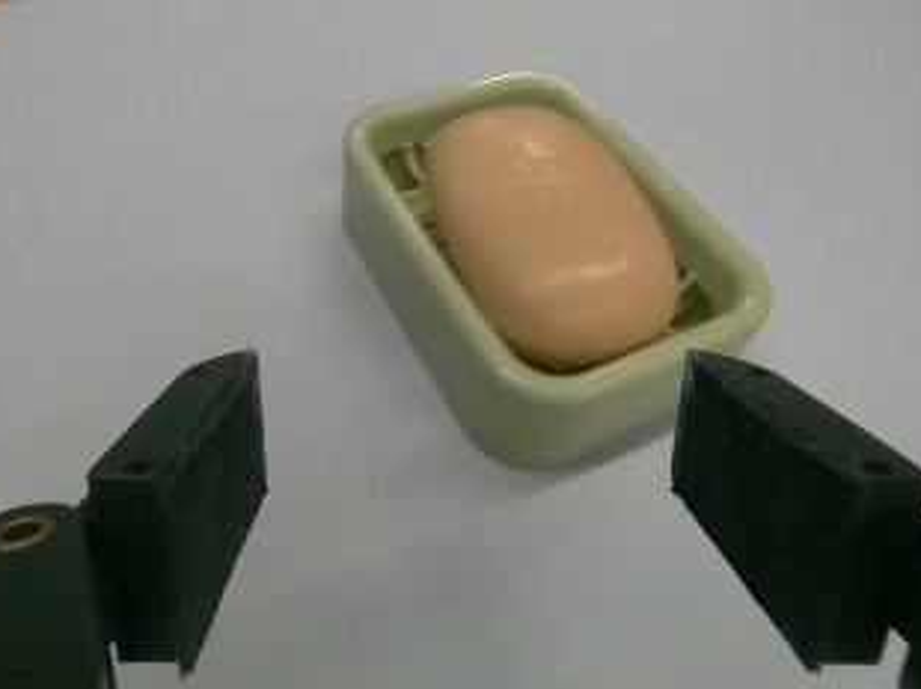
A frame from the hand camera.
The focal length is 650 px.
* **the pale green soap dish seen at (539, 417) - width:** 9.0 cm
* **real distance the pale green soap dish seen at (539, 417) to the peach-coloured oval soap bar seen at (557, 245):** 4.6 cm
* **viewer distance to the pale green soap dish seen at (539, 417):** 15.5 cm
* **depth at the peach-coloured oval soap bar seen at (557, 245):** 16.7 cm
